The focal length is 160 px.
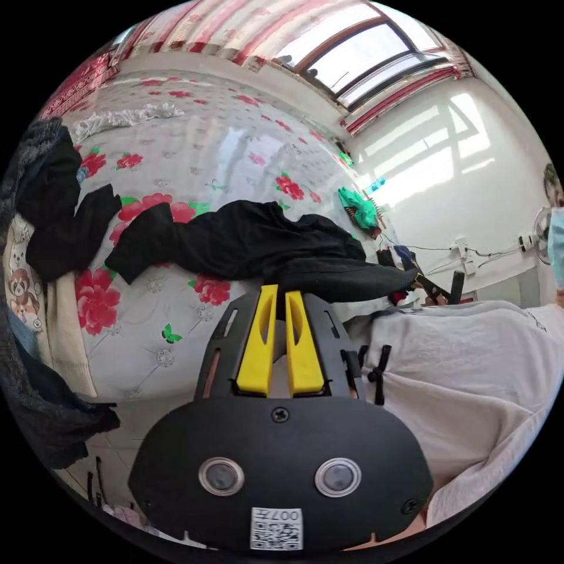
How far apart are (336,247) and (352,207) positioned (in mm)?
447

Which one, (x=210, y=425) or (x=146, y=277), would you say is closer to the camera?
(x=210, y=425)

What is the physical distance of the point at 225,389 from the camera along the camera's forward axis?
57 mm

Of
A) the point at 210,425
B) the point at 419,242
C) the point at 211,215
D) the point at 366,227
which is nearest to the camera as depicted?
the point at 210,425

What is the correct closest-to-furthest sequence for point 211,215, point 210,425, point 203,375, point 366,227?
point 210,425, point 203,375, point 211,215, point 366,227

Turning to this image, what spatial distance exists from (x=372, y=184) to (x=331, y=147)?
2.083 ft

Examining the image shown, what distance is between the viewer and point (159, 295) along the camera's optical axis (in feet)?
0.927

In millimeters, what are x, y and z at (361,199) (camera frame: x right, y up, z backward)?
(531, 594, -965)

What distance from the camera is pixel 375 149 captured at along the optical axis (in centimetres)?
136.5

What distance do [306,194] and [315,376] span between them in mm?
816

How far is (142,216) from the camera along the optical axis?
238mm

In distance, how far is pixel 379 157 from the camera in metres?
1.353

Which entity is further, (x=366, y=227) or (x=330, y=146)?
(x=330, y=146)

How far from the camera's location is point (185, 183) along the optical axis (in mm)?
371

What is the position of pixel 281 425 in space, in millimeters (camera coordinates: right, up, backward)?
(-1, -45, -43)

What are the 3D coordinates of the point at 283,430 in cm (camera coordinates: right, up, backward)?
(0.0, -4.6, -4.1)

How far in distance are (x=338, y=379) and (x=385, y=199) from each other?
199.9 cm

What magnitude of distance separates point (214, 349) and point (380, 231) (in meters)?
1.198

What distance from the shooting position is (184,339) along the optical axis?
28.6 centimetres

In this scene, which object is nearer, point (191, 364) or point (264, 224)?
point (191, 364)

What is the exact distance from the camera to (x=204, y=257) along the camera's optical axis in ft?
1.109

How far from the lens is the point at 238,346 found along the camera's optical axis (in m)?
0.075

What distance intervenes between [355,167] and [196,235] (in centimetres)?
211.5
